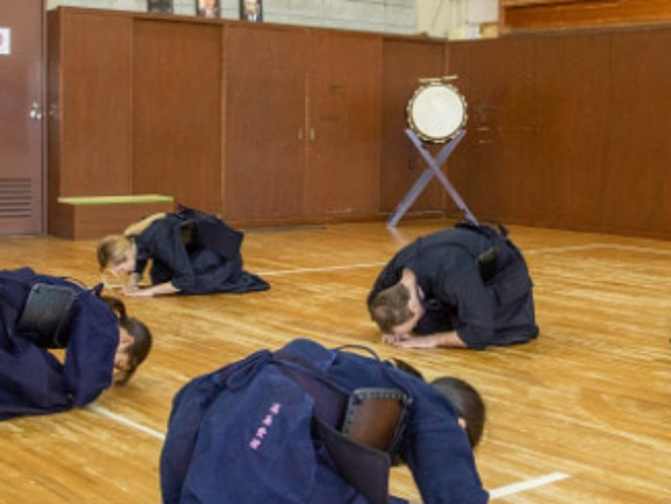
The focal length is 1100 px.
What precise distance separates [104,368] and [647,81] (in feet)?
21.2

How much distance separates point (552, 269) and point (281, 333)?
9.09 ft

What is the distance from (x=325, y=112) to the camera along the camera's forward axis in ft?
32.6

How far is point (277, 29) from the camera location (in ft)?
31.4

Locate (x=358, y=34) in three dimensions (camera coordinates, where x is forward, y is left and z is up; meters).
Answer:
(10.03, -0.21, 1.99)

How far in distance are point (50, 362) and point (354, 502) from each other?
5.44 ft

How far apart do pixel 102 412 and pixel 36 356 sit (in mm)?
283

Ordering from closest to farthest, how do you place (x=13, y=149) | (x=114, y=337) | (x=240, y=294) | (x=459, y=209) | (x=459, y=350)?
1. (x=114, y=337)
2. (x=459, y=350)
3. (x=240, y=294)
4. (x=13, y=149)
5. (x=459, y=209)

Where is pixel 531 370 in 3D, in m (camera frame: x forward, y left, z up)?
(4.17, -0.74, -0.45)

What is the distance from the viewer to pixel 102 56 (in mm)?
8723

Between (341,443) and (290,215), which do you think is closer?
(341,443)

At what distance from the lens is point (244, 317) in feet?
17.1

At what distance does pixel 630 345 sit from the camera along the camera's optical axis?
460 cm

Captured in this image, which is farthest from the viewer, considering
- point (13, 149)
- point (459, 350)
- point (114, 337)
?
point (13, 149)

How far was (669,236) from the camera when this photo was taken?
28.7 feet

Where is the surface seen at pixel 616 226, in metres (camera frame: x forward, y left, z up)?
(9.11, -2.35, 0.22)

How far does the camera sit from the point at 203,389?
83.8 inches

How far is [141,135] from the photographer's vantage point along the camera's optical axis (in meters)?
9.08

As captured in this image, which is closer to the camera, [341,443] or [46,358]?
[341,443]

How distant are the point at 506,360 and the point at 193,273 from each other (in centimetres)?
204

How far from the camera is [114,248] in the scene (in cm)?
522

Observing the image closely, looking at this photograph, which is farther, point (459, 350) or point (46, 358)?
point (459, 350)

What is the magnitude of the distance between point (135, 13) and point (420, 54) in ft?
9.64
